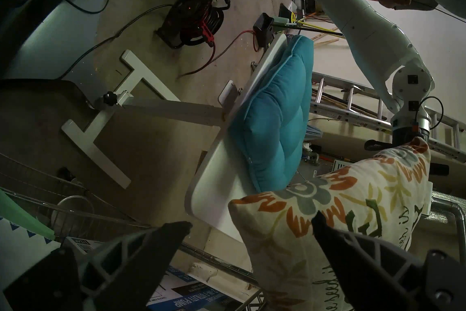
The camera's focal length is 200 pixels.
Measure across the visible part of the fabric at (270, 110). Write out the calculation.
True span ~ 38.5 cm
Edge pixels: (256, 189), (281, 58)
Span in pixels = sqrt((281 - 256)**2 + (189 - 58)**2) = 133 px
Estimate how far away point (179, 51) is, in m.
1.15
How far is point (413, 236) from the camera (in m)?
2.08
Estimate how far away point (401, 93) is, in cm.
34.0
